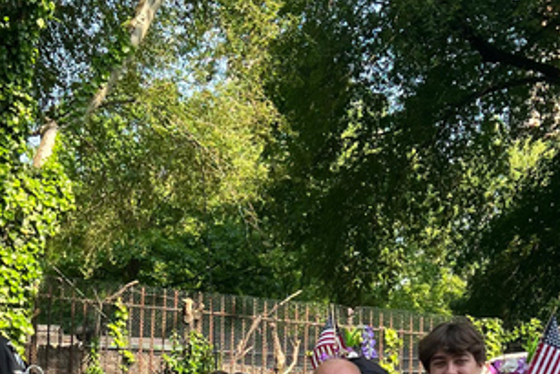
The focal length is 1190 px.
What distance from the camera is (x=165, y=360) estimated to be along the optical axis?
49.2 feet

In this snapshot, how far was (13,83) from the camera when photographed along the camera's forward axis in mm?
15109

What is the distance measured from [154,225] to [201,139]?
6.10 meters

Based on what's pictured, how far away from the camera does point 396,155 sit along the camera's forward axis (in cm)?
2364

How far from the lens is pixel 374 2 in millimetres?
22388

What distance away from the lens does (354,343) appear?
993 centimetres

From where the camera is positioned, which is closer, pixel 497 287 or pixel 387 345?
pixel 387 345

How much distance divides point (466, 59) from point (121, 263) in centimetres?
967

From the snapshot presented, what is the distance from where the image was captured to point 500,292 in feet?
79.5

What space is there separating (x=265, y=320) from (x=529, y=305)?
953cm

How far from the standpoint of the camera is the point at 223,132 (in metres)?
19.8

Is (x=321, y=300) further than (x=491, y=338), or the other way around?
(x=321, y=300)

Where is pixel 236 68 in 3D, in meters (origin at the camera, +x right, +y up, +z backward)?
(-0.77, 2.06, -20.80)

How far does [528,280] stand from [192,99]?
804cm

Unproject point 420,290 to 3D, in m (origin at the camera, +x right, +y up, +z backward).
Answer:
(5.09, -3.78, -42.98)

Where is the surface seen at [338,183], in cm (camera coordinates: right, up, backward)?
(119, 7, -2421)

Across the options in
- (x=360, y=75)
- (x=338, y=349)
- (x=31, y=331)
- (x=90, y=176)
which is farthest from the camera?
(x=360, y=75)

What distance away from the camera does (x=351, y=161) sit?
79.1 ft

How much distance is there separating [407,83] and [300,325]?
355 inches

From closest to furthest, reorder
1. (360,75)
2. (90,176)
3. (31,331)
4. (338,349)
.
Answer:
(338,349) < (31,331) < (90,176) < (360,75)

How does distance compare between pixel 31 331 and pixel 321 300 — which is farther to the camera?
pixel 321 300

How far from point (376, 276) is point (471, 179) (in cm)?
285

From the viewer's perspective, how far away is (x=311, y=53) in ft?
75.2
